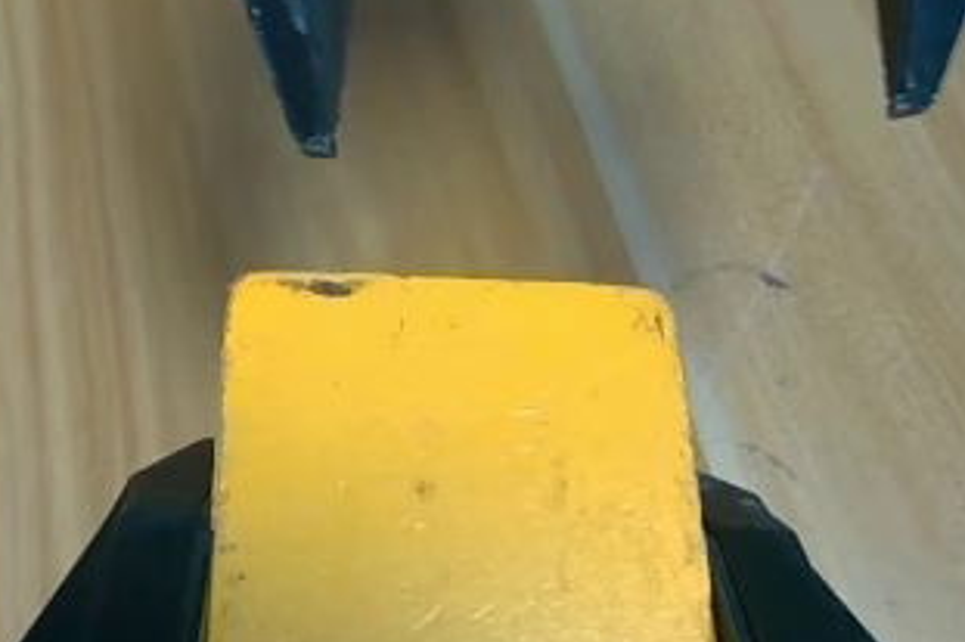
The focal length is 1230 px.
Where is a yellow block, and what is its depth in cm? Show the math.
Location: (457, 624)
Edge pixels: (215, 544), (702, 544)
Size in the image = 702 - 215 = 487 px
Physical size ≈ 3.7 cm
Distance from the camera = focal length · physical size / size in the image = 1230 · 3.7 / 487 = 9.3 cm
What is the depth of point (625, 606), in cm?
9.0
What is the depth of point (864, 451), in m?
0.220
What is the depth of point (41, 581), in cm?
22.2
